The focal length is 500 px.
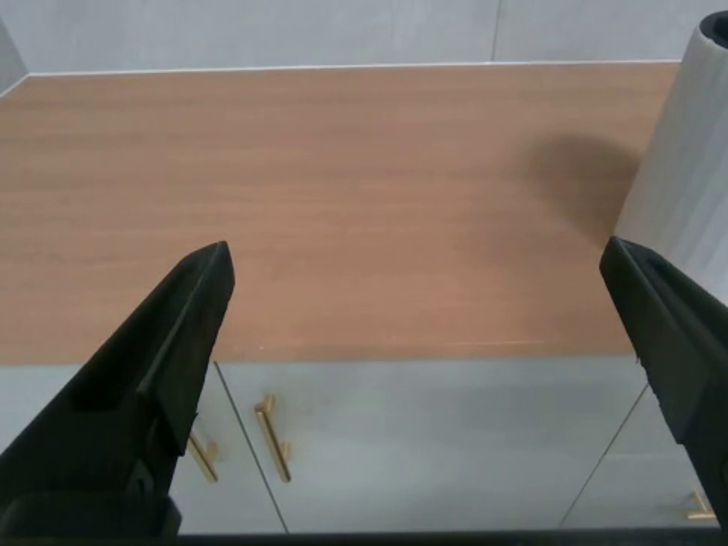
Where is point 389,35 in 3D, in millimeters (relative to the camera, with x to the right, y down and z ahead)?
(42, -399, 824)

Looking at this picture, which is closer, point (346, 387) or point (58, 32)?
point (346, 387)

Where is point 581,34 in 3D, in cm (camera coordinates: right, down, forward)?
(36.8, -40.5, 81.3)

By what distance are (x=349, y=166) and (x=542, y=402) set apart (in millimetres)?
362

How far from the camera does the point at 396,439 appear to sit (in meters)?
0.543

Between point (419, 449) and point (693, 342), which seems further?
point (419, 449)

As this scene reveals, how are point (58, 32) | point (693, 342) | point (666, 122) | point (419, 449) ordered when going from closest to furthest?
1. point (693, 342)
2. point (666, 122)
3. point (419, 449)
4. point (58, 32)

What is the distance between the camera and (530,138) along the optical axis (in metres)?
0.668

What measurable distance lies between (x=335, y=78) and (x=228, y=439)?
1.952 feet

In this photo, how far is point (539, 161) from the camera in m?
0.623

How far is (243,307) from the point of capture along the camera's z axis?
0.459 meters

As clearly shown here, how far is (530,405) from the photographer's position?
0.489 m

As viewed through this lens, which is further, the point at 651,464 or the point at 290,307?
the point at 651,464

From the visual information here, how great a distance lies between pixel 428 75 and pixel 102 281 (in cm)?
60.4

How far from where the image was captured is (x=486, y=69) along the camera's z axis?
0.843 meters

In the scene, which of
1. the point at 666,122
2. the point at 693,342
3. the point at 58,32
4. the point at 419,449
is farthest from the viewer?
the point at 58,32

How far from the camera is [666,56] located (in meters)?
0.835

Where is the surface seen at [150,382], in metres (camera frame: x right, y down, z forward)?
(-0.035, 0.018, 0.083)

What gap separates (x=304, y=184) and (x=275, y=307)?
7.84 inches

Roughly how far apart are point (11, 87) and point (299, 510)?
83.0cm

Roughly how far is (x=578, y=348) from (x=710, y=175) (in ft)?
0.556

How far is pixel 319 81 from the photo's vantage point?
819mm

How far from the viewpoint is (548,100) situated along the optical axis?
0.751m
